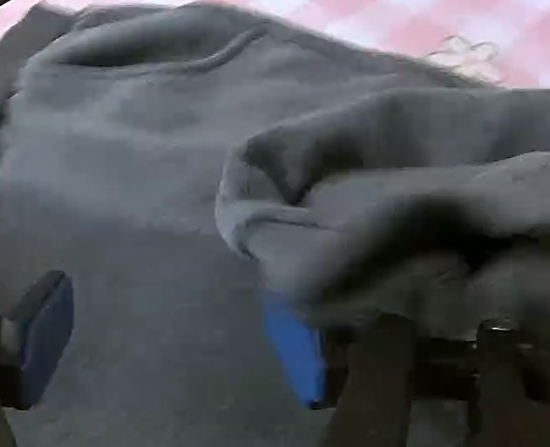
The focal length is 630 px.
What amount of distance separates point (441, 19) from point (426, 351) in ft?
0.857

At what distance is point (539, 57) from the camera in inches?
11.36

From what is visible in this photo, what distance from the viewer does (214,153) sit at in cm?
23.5

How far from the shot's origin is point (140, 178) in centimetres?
23.4

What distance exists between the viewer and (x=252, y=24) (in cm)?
29.0

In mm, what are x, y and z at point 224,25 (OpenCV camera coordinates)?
(-23, -93, 289)

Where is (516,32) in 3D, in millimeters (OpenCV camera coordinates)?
(128, -93, 301)

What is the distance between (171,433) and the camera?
181mm

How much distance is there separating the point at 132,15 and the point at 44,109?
0.070 metres

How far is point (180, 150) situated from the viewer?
0.238m

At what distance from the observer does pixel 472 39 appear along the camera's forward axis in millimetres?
301

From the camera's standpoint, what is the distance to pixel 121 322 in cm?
20.1

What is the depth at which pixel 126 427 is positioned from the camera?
0.182 m

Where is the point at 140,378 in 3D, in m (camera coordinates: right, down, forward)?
(-0.041, 0.049, 0.191)
